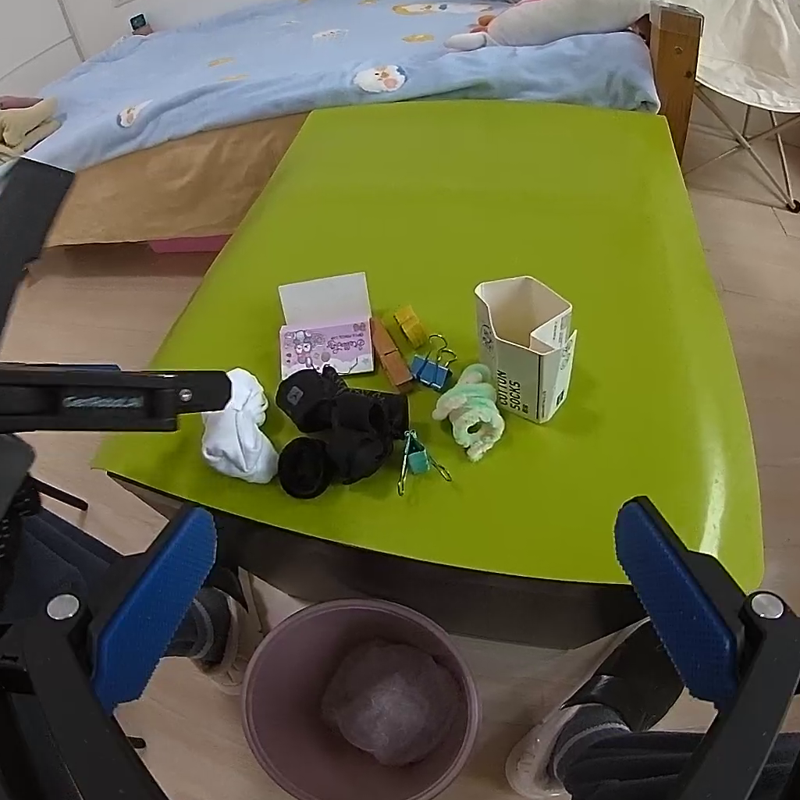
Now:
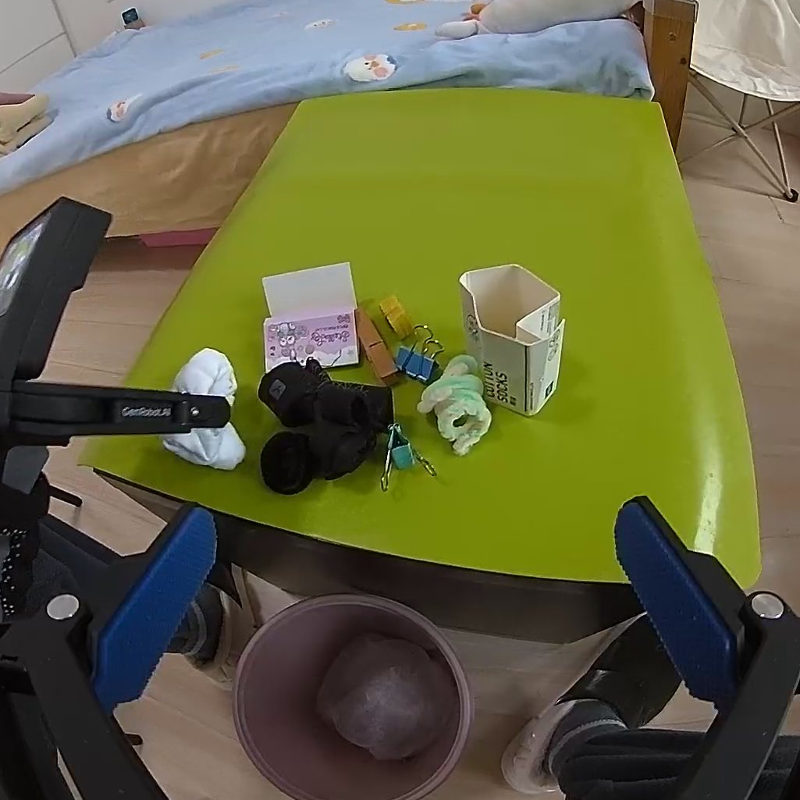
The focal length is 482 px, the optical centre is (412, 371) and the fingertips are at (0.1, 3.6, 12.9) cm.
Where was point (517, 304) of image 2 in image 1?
[531, 314]
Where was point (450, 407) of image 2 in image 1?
[465, 414]
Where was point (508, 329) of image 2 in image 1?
[522, 339]
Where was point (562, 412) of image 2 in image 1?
[571, 422]
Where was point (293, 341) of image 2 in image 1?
[309, 349]
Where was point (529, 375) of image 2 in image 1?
[542, 384]
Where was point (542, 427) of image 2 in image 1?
[552, 435]
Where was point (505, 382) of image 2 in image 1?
[518, 391]
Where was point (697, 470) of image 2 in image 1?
[703, 478]
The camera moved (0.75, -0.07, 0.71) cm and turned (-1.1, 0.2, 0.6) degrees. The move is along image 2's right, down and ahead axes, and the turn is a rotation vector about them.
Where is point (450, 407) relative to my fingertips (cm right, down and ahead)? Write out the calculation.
Same point in image 1: (465, 414)
Lens distortion: too large to triangulate
Depth by eye: about 25.4 cm
Right of the camera = (x - centre x) * depth / focal length = (450 - 412) * 25.4 / 482 = 2.0 cm
Down from the camera = (y - centre y) * depth / focal length = (407 - 371) * 25.4 / 482 = 1.9 cm
From the fingertips = (right, down, depth) - fingertips = (2.0, 1.9, 25.4) - (0.1, 3.6, 12.9) = (1.9, -1.7, 12.5) cm
Would closing now pinch that exact spot? no
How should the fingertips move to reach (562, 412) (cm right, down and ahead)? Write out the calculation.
Same point in image 1: (571, 422)
Lens distortion: small
Corrected for the turn = (571, 422) rotated by (1.1, -0.2, -0.6) degrees = (569, 411)
Parallax in x = 569 - 562 = 7 px, too small to triangulate
Depth by eye: about 27.3 cm
Right of the camera: about 8.8 cm
Down from the camera: about 2.4 cm
From the fingertips = (right, down, depth) - fingertips = (8.8, 2.4, 27.3) - (0.1, 3.6, 12.9) = (8.7, -1.2, 14.4) cm
Would closing now pinch that exact spot? no
